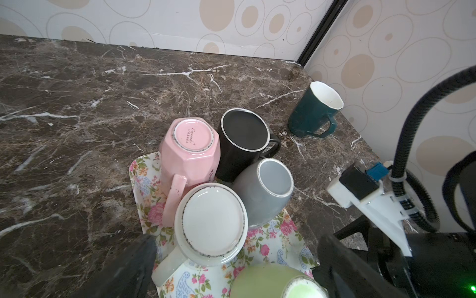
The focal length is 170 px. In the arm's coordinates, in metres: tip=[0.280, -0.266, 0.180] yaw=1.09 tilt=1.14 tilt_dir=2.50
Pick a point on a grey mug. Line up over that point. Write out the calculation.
Grey mug: pixel (263, 185)
Where the gripper would land: (204, 262)
Gap right in the image ≈ 0.060 m
Gap up in the image ≈ 0.072 m
Image right, in the arm's axes = (cos(yaw), sin(yaw)) = (cos(1.09), sin(1.09)) = (0.462, 0.887)
Image up, in the arm's axes = (-sin(yaw), cos(yaw)) = (-0.887, 0.462)
Move = gap right × image right + gap up × image up = 0.060 × (0.462, 0.887) + 0.072 × (-0.887, 0.462) = (-0.036, 0.086) m
Goal = tip + move = (0.280, -0.266) + (-0.036, 0.086) = (0.244, -0.180) m
Distance to move = √((-0.036)² + 0.086²) = 0.093 m
Lined up already (within 0.02 m)? 0.093 ≥ 0.02, so no
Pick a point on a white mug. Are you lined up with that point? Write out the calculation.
White mug: pixel (210, 225)
Where the gripper would land: (204, 262)
Gap right in the image ≈ 0.003 m
Gap up in the image ≈ 0.031 m
Image right, in the arm's axes = (cos(yaw), sin(yaw)) = (cos(1.09), sin(1.09)) = (0.462, 0.887)
Image up, in the arm's axes = (-sin(yaw), cos(yaw)) = (-0.887, 0.462)
Move = gap right × image right + gap up × image up = 0.003 × (0.462, 0.887) + 0.031 × (-0.887, 0.462) = (-0.026, 0.017) m
Goal = tip + move = (0.280, -0.266) + (-0.026, 0.017) = (0.254, -0.249) m
Distance to move = √((-0.026)² + 0.017²) = 0.031 m
Lined up (within 0.02 m)? 0.031 ≥ 0.02, so no
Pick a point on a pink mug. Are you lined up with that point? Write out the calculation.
Pink mug: pixel (189, 148)
Where the gripper would land: (204, 262)
Gap right in the image ≈ -0.033 m
Gap up in the image ≈ 0.098 m
Image right, in the arm's axes = (cos(yaw), sin(yaw)) = (cos(1.09), sin(1.09)) = (0.462, 0.887)
Image up, in the arm's axes = (-sin(yaw), cos(yaw)) = (-0.887, 0.462)
Move = gap right × image right + gap up × image up = -0.033 × (0.462, 0.887) + 0.098 × (-0.887, 0.462) = (-0.102, 0.016) m
Goal = tip + move = (0.280, -0.266) + (-0.102, 0.016) = (0.178, -0.250) m
Distance to move = √((-0.102)² + 0.016²) = 0.103 m
Lined up (within 0.02 m)? 0.103 ≥ 0.02, so no
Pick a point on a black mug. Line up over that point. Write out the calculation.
Black mug: pixel (243, 131)
Where the gripper would land: (204, 262)
Gap right in the image ≈ 0.039 m
Gap up in the image ≈ 0.151 m
Image right, in the arm's axes = (cos(yaw), sin(yaw)) = (cos(1.09), sin(1.09)) = (0.462, 0.887)
Image up, in the arm's axes = (-sin(yaw), cos(yaw)) = (-0.887, 0.462)
Move = gap right × image right + gap up × image up = 0.039 × (0.462, 0.887) + 0.151 × (-0.887, 0.462) = (-0.116, 0.104) m
Goal = tip + move = (0.280, -0.266) + (-0.116, 0.104) = (0.164, -0.162) m
Distance to move = √((-0.116)² + 0.104²) = 0.156 m
Lined up already (within 0.02 m)? 0.156 ≥ 0.02, so no
